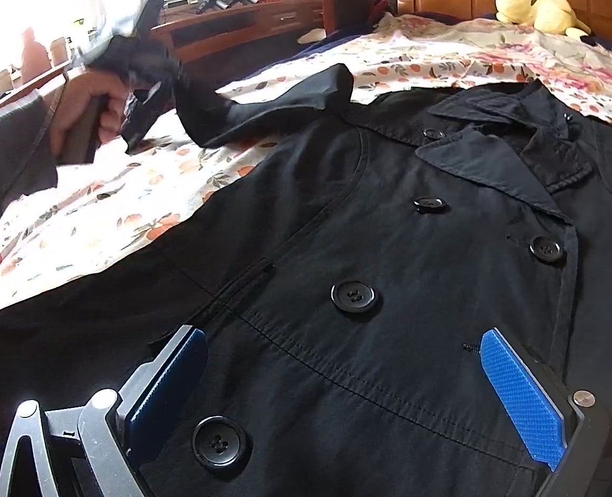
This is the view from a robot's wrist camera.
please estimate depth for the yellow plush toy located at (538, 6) roughly 97.4cm
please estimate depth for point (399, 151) roughly 29.4cm
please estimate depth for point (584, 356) roughly 11.5cm
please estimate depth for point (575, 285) roughly 14.6cm
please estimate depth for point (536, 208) roughly 20.2cm
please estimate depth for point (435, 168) roughly 26.6cm
